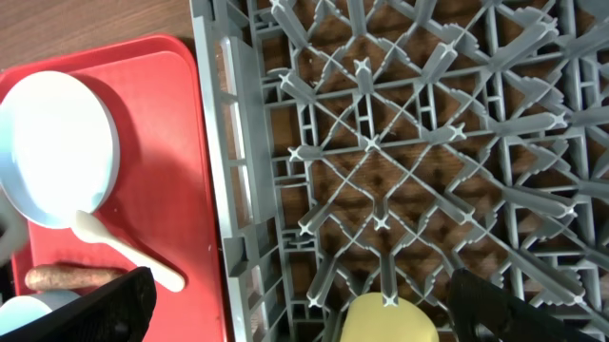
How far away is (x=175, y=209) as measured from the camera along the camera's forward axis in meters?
0.345

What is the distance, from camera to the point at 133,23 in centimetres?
34.8

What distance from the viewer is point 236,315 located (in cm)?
22.3

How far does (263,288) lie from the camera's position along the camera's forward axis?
10.23 inches

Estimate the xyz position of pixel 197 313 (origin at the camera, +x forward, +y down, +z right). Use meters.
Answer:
(0.347, 0.161, -0.117)

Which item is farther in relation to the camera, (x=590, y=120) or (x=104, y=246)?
(x=104, y=246)

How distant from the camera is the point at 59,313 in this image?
64mm

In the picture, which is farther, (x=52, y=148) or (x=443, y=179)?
(x=52, y=148)

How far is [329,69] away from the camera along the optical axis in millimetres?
275

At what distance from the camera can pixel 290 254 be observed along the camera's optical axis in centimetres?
30.9

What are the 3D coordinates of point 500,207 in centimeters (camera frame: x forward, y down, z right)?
(25.8, 3.1, 16.8)

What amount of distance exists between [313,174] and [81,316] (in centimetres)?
24.3

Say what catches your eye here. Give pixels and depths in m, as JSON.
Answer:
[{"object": "spoon", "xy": [124, 252], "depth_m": 0.348}, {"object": "plate", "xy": [57, 157], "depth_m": 0.378}, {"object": "yellow cup", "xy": [390, 323], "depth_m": 0.228}]

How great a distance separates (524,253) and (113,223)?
1.390 ft

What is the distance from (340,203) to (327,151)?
0.171 ft

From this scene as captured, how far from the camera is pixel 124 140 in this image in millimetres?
357

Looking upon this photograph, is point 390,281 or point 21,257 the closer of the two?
point 390,281

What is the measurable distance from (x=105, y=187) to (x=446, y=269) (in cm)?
36.1
